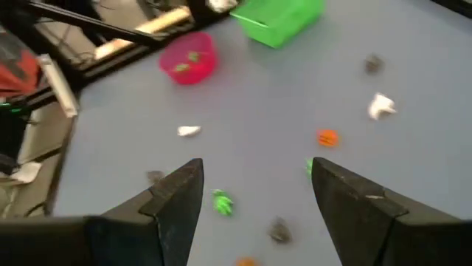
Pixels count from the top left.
How far are the gripper fingertips from the orange pumpkin near 328,139 in mm? Answer: 222 millimeters
